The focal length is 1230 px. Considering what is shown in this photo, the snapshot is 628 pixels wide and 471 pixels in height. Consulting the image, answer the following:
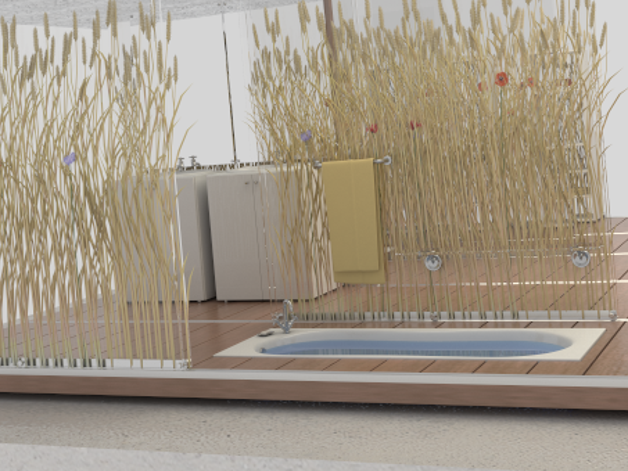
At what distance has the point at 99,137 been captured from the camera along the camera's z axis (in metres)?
5.65

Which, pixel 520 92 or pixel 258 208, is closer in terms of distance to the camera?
pixel 520 92

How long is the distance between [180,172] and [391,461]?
12.9 ft

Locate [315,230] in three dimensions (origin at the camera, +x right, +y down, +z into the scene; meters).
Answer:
(0.01, -0.03, 6.66)

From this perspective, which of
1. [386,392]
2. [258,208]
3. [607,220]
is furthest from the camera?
[258,208]

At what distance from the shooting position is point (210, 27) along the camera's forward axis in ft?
26.6

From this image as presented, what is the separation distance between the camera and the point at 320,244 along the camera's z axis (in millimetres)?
6660

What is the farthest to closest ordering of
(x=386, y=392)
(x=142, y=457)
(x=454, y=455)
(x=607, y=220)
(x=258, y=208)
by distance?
1. (x=258, y=208)
2. (x=607, y=220)
3. (x=386, y=392)
4. (x=142, y=457)
5. (x=454, y=455)

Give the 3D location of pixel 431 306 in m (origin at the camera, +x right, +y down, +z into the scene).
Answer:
(0.60, 0.36, 6.48)

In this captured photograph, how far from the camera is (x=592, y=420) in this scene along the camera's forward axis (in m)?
5.01

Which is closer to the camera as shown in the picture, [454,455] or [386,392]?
[454,455]

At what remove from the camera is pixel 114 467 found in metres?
5.03

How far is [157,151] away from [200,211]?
2188 mm

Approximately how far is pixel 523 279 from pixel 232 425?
1808 mm

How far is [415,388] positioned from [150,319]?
1.26 metres

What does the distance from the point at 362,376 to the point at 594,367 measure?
3.06ft

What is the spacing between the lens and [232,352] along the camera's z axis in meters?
5.98

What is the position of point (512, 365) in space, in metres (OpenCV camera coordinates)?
(0.82, 0.53, 5.33)

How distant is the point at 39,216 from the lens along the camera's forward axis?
19.1ft

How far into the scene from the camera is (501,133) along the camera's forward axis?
20.5 ft

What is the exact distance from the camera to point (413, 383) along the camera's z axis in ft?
17.2

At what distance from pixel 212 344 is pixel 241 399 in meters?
0.60

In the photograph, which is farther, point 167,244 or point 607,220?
point 607,220
